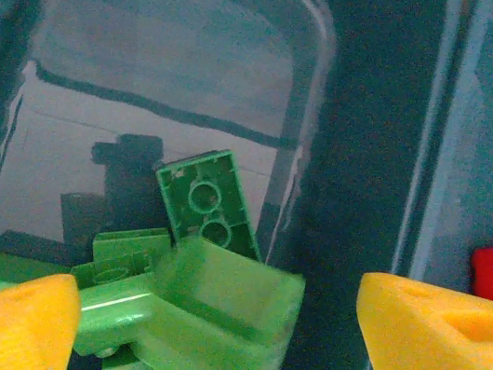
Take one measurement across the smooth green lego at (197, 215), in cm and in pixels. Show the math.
True span ≈ 3.2 cm
Edge pixels: (171, 223), (245, 203)
Apparent span = √((245 - 171)² + (223 - 203)²) = 77 px
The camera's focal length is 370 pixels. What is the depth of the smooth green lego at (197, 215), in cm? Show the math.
Distance = focal length × true span / apparent span = 370 × 3.2 / 77 = 15.4 cm
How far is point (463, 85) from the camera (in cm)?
12.0
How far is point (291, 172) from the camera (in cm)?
17.9
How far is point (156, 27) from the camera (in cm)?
16.5
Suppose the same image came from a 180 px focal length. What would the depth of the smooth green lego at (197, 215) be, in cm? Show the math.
Distance = focal length × true span / apparent span = 180 × 3.2 / 77 = 7.5 cm
